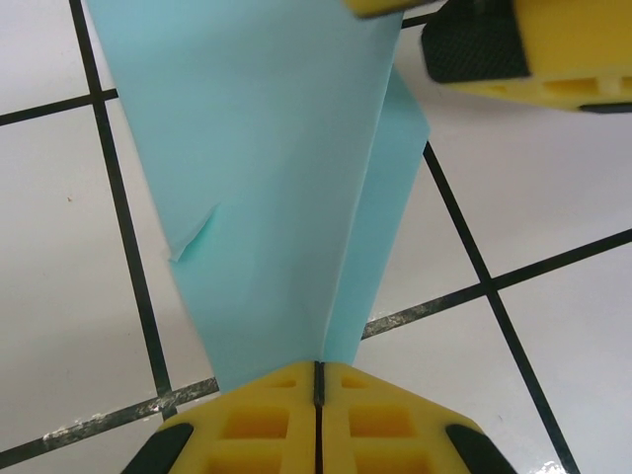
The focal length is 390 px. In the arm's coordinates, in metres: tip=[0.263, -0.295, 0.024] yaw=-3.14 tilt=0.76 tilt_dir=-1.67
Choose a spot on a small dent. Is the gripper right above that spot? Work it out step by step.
Small dent: at (193, 237)
Where the gripper would land: (313, 378)
Error right in the image ≈ -0.037 m
Error up in the image ≈ 0.040 m
Image right, in the arm's axes = (cos(yaw), sin(yaw)) = (cos(-3.14), sin(-3.14)) = (-1.000, -0.002)
Image up, in the arm's axes = (-sin(yaw), cos(yaw)) = (0.002, -1.000)
Move = error right × image right + error up × image up = -0.037 × (-1.000, -0.002) + 0.040 × (0.002, -1.000) = (0.037, -0.040) m
Target = tip + move = (0.263, -0.295) + (0.037, -0.040) = (0.300, -0.335) m
Distance to move = √(0.037² + (-0.040)²) = 0.054 m
Lined up (within 0.02 m)? 0.054 ≥ 0.02, so no
